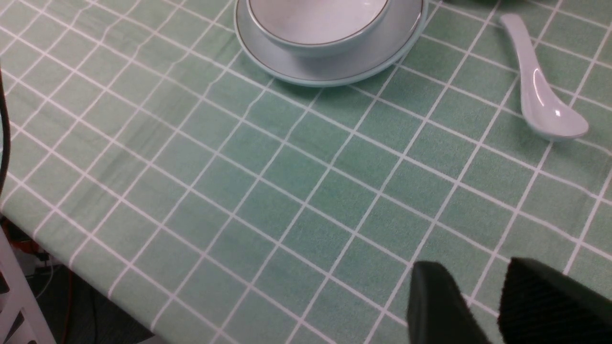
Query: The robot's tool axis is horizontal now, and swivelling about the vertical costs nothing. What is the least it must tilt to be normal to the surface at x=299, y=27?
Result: 80 degrees
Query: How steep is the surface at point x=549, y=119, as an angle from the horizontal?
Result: 20 degrees
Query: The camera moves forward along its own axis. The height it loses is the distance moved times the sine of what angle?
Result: 65 degrees
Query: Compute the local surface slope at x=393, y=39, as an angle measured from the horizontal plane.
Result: 8 degrees
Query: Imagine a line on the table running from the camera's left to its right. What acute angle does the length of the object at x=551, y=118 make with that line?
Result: 79 degrees
